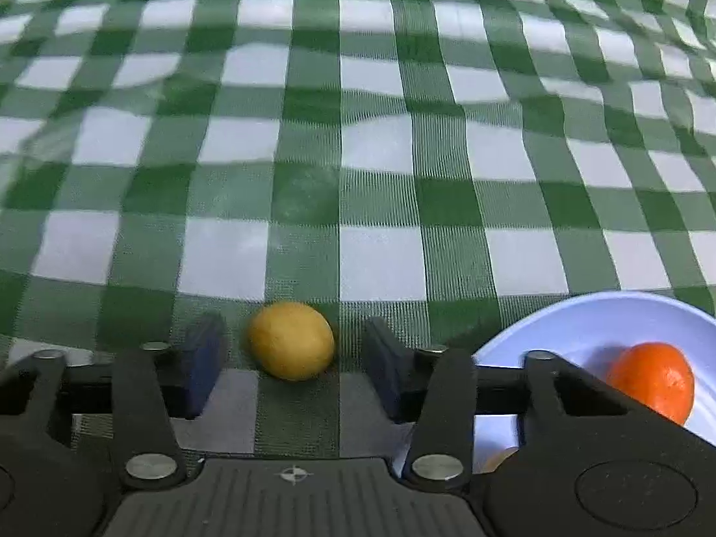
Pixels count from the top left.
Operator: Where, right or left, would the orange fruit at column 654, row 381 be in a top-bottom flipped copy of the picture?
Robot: right
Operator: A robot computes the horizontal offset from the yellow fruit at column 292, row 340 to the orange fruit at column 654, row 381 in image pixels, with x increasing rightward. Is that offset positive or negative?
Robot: positive
